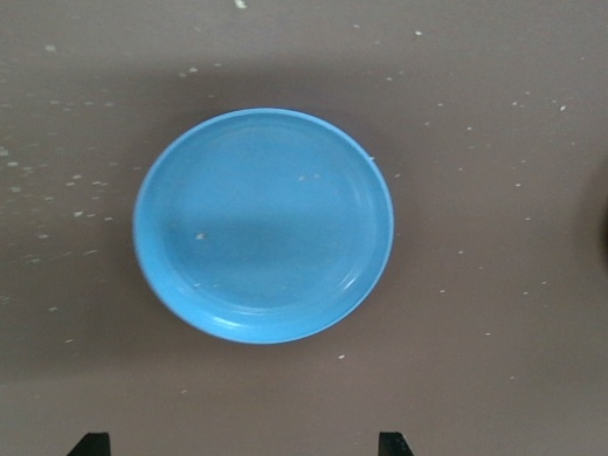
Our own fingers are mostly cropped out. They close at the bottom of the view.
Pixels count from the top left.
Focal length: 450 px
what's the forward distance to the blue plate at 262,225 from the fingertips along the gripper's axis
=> Approx. 0.207 metres.
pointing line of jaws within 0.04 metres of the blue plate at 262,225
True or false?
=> false
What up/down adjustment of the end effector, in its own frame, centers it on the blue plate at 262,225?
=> 0.081 metres up.
